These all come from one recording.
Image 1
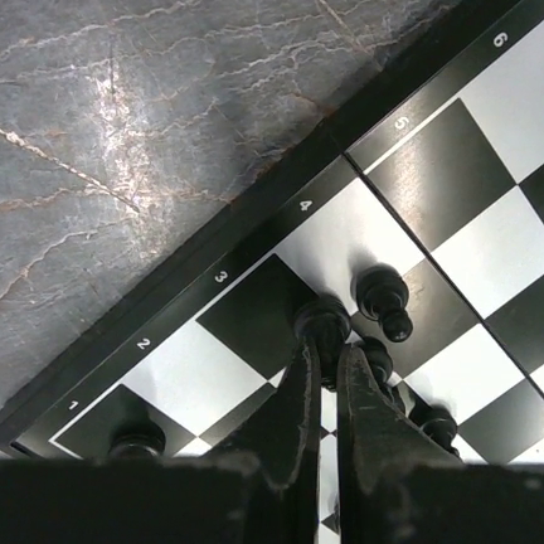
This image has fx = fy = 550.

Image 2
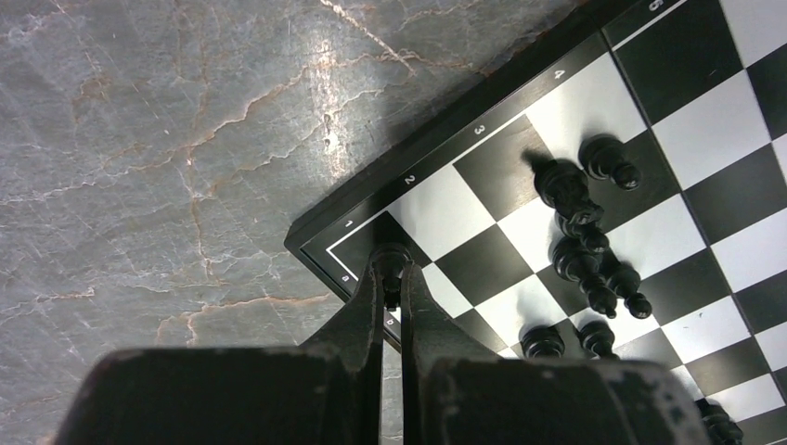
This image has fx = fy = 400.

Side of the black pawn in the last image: right.
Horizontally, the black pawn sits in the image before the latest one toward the right.
